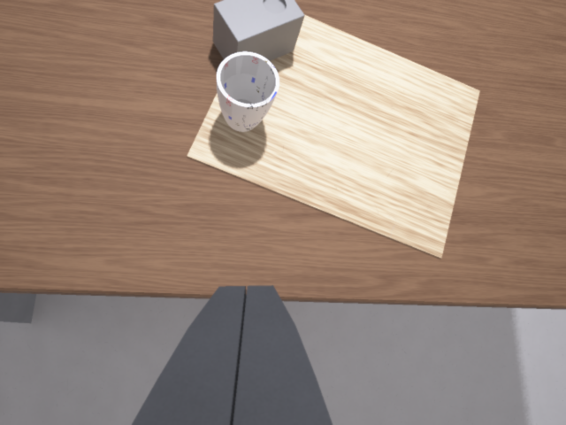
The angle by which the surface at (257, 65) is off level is 88°.
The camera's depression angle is 71°.
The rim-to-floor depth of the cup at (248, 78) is 6.1 centimetres.
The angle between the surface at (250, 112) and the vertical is 3°.
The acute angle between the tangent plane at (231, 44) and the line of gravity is 0°.
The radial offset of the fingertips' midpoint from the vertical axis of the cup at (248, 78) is 20.4 centimetres.
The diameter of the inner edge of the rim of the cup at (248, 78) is 4.9 centimetres.
